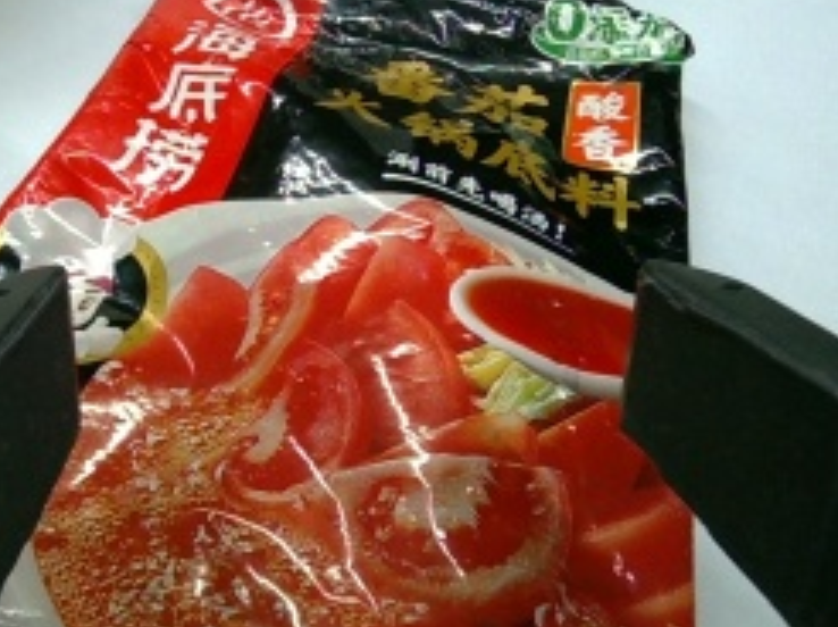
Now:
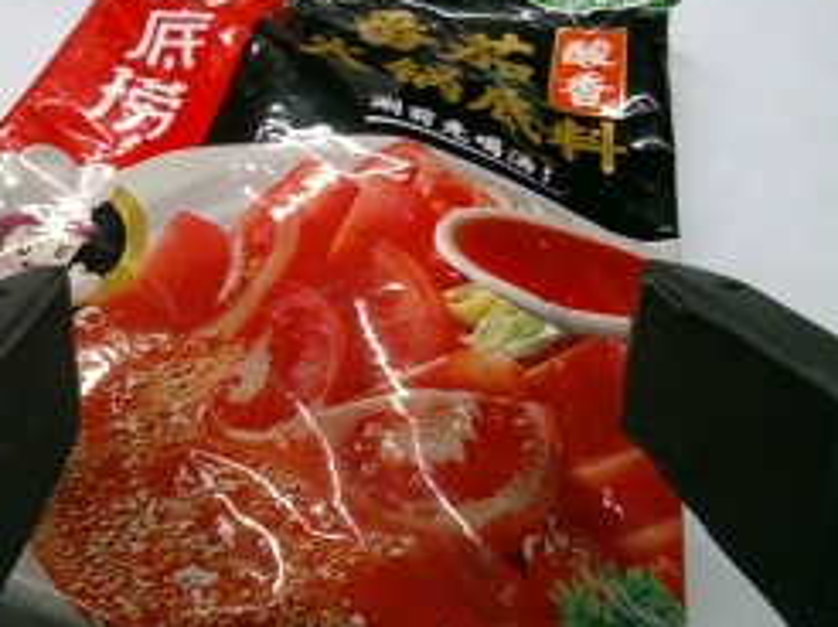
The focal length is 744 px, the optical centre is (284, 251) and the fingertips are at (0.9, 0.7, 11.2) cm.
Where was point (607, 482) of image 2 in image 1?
[618, 547]
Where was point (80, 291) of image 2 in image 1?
[102, 346]
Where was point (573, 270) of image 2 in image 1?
[586, 332]
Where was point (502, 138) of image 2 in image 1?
[517, 195]
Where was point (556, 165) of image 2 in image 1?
[570, 221]
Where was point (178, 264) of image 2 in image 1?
[198, 318]
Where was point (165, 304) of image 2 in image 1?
[184, 360]
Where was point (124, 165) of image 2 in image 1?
[146, 218]
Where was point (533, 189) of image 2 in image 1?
[546, 246]
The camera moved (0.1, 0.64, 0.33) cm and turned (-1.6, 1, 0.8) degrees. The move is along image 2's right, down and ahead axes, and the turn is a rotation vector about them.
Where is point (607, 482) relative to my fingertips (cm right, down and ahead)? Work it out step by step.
Match in image 1: (618, 547)
Lens distortion: small
With the camera's turn undone = (618, 547) rotated by (1.6, -1, -0.8) degrees = (603, 517)
Shift in y = 517 - 482 = 35 px
Pixels from centre = 517 - 251 = 266 px
Depth = (focal length * move down - pixels from centre * move ahead) / shift = (744 * 0.64 - 266 * 0.33) / 35 = (476.16 - 87.78) / 35 = 388.38 / 35 = 11.1 cm
Right of the camera = (x - centre x) * depth / focal length = (607 - 284) * 11.1 / 744 = 4.8 cm
Down from the camera = (y - centre y) * depth / focal length = (482 - 251) * 11.1 / 744 = 3.4 cm
Offset = (right, down, depth) - fingertips = (4.8, 3.4, 11.1) - (0.9, 0.7, 11.2) = (3.9, 2.7, -0.1) cm
Between the fingers? no
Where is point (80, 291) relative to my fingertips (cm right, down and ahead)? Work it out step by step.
Match in image 1: (102, 346)
Lens distortion: small
With the camera's turn undone = (102, 346) rotated by (1.6, -1, -0.8) degrees = (90, 328)
Shift in y = 328 - 291 = 37 px
Pixels from centre = 328 - 251 = 77 px
Depth = (focal length * move down - pixels from centre * move ahead) / shift = (744 * 0.64 - 77 * 0.33) / 37 = (476.16 - 25.41) / 37 = 450.75 / 37 = 12.2 cm
Right of the camera = (x - centre x) * depth / focal length = (80 - 284) * 12.2 / 744 = -3.3 cm
Down from the camera = (y - centre y) * depth / focal length = (291 - 251) * 12.2 / 744 = 0.7 cm
Offset = (right, down, depth) - fingertips = (-3.3, 0.7, 12.2) - (0.9, 0.7, 11.2) = (-4.2, 0.0, 1.0) cm
Between the fingers? maybe
